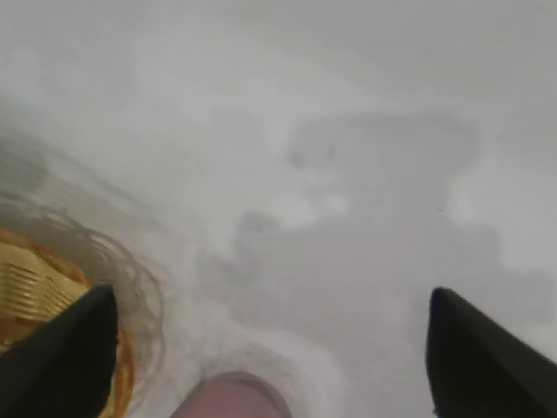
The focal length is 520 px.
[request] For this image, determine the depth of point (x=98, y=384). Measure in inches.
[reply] Roughly 4.3 inches.
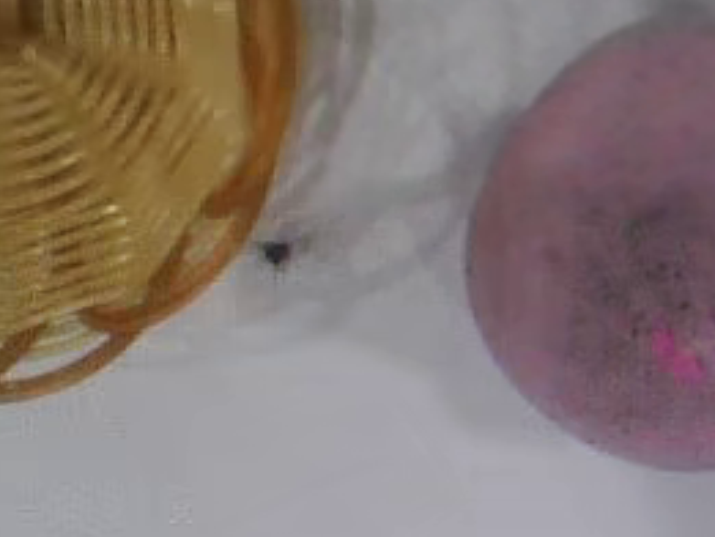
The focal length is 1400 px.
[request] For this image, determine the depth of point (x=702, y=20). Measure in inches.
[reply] Roughly 8.4 inches.
